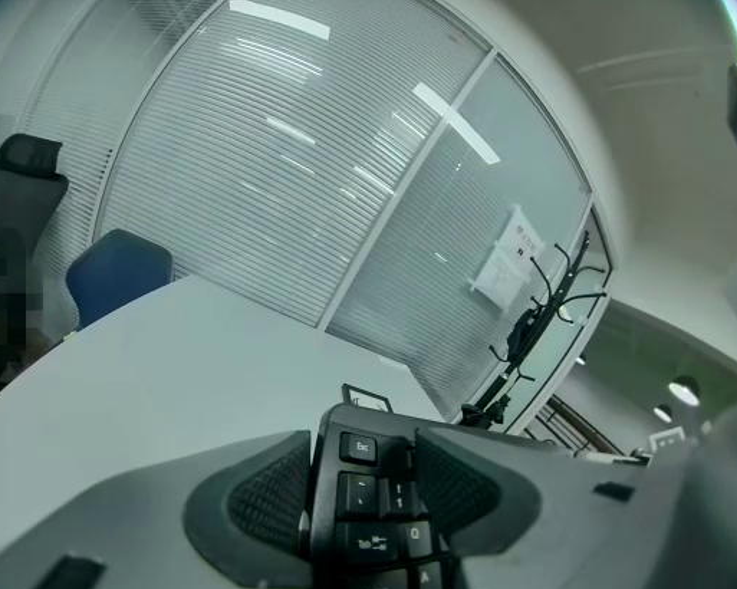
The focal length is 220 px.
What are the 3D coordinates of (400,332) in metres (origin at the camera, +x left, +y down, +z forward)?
(-0.147, 0.175, 0.982)

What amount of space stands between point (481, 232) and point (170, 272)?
1.249m

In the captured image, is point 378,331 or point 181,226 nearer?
point 181,226

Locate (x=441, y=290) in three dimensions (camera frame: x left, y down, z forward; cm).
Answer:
(-33.7, -2.0, 97.5)

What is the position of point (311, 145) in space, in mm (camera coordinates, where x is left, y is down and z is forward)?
(196, -529, 684)

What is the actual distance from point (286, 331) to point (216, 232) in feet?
1.466

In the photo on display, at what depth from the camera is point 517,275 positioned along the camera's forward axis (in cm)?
104.1

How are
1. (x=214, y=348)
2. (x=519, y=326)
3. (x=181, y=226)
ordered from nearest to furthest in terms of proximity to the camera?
(x=214, y=348) < (x=181, y=226) < (x=519, y=326)

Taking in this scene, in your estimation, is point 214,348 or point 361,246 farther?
point 361,246

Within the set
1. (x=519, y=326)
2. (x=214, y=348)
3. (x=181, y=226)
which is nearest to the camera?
(x=214, y=348)

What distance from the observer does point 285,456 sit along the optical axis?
0.072 m

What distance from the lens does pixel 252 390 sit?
0.375 metres

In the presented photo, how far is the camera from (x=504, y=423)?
1.609 m

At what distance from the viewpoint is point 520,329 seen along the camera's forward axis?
877 mm

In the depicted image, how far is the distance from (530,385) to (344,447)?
84.59 inches

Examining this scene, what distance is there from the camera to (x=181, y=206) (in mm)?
616

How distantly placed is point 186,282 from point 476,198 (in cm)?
118.6

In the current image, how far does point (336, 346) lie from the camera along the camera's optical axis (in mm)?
797

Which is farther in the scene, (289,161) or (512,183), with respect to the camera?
(512,183)

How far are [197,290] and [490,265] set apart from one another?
3.999ft

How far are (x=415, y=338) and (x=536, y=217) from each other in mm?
927

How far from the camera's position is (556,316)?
54.08 inches

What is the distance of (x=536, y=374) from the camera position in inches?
59.32
